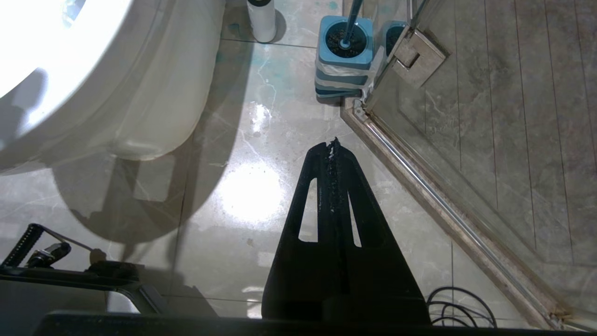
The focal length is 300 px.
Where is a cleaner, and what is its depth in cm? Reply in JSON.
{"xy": [261, 19], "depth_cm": 64.9}
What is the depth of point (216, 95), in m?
0.690
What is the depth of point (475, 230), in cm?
54.9
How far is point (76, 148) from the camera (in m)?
0.290
